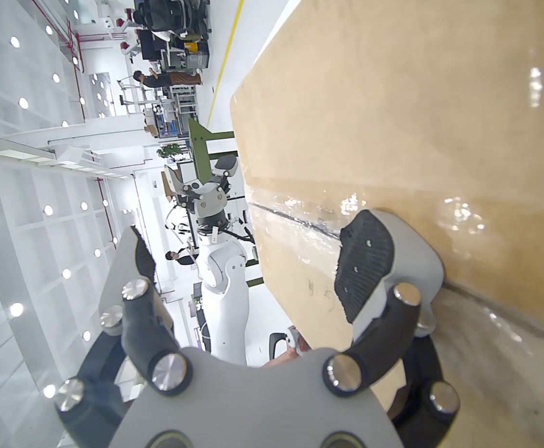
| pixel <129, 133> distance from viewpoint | 188.1 inches. |
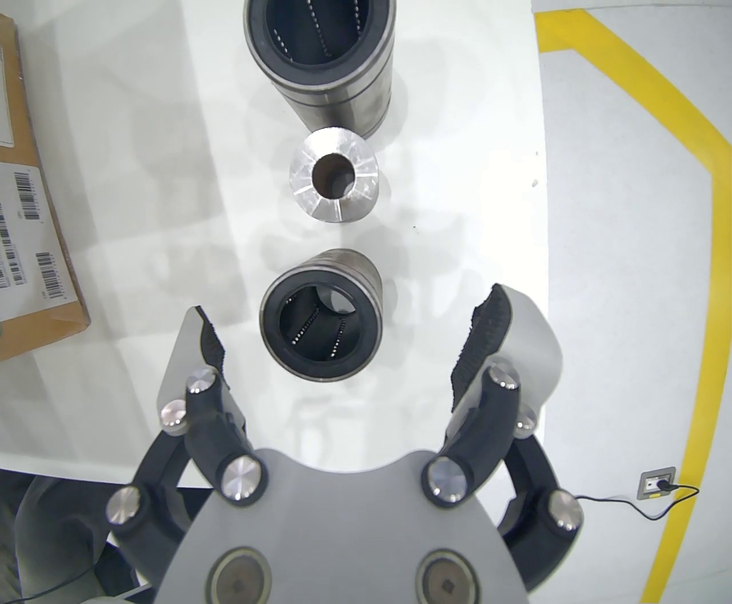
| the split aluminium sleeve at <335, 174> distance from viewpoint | 4.9 inches. |
